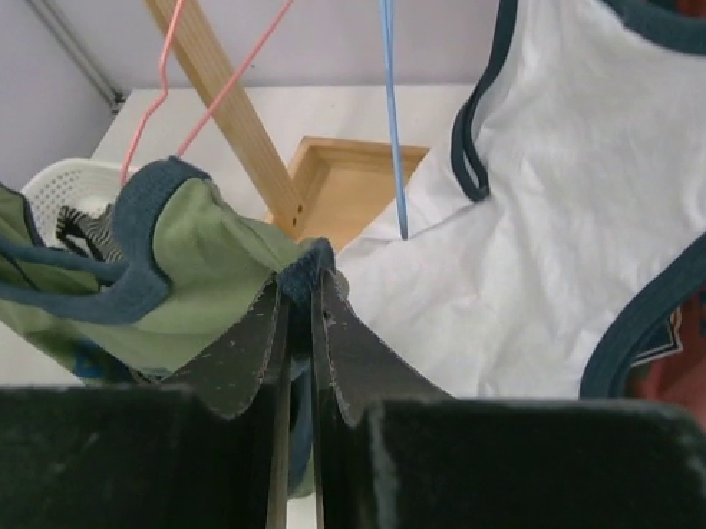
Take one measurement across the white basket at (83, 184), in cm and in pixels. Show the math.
Actual size ≈ 9.5 cm
Edge pixels: (54, 163), (88, 213)
Apparent size = sqrt((88 - 54)^2 + (213 - 163)^2) = 60 px
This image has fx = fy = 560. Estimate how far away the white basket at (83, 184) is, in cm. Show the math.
Depth = focal length * actual size / apparent size = 560 * 9.5 / 60 = 88.7 cm
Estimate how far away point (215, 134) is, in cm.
95.3
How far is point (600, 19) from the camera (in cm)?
33.9
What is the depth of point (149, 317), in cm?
17.5
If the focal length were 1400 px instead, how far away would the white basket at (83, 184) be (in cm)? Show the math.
Depth = focal length * actual size / apparent size = 1400 * 9.5 / 60 = 221.7 cm
